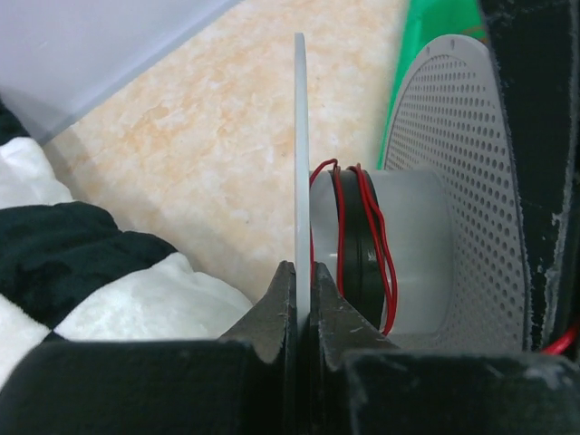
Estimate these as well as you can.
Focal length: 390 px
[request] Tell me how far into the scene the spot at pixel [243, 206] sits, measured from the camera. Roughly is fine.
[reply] 19 inches
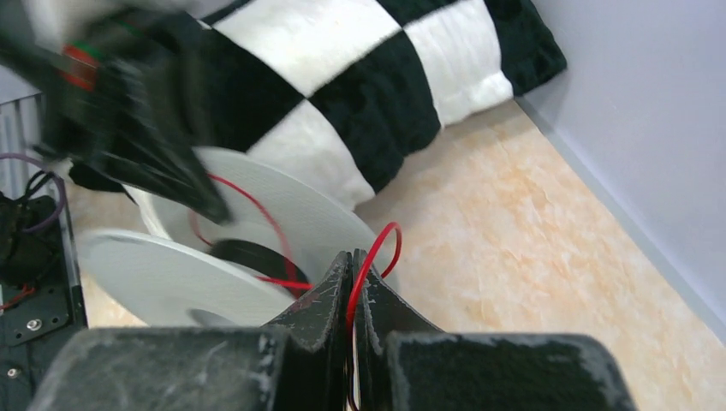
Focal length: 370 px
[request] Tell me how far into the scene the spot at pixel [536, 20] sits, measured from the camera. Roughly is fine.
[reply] 21 inches
